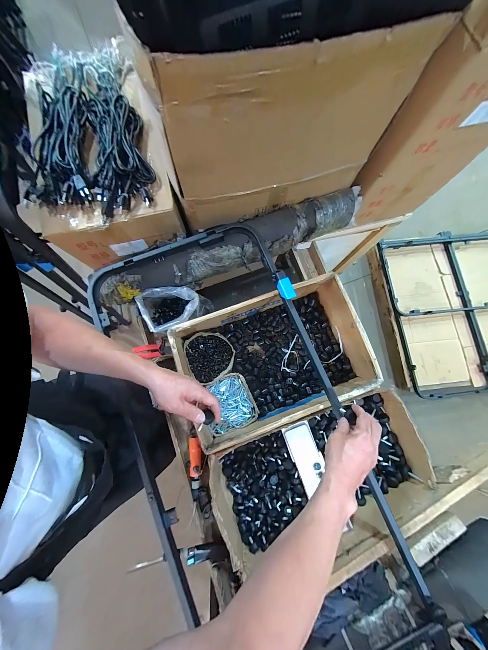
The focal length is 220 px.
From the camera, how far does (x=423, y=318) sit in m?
1.408

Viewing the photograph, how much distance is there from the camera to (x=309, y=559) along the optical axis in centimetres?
28.9

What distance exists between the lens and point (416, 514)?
54.6 centimetres

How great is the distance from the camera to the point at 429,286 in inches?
56.50

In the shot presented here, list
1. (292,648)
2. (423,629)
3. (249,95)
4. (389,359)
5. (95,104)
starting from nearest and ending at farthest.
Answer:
(292,648)
(249,95)
(423,629)
(95,104)
(389,359)

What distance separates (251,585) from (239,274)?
0.820 m

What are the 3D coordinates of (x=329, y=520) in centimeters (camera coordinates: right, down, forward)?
(12.9, 29.7, 32.7)

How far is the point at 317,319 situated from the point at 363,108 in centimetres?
53.0

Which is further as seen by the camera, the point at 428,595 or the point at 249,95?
the point at 428,595

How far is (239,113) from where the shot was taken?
0.390 metres

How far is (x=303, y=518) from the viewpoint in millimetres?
335

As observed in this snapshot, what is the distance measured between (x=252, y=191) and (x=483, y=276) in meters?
1.824

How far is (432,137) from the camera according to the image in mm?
525

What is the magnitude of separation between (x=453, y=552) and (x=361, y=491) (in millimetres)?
224

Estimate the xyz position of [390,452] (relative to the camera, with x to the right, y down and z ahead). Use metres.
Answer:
(0.465, 0.405, 0.686)

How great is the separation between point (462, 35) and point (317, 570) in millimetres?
866

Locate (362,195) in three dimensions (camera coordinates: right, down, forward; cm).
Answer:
(38.6, -42.0, 70.2)

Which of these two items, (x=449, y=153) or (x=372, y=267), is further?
(x=372, y=267)

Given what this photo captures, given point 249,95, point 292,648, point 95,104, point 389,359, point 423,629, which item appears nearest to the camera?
point 292,648

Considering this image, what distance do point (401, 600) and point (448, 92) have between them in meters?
1.119

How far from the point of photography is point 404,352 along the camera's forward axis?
4.526 feet

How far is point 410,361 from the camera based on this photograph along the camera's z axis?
1.338m
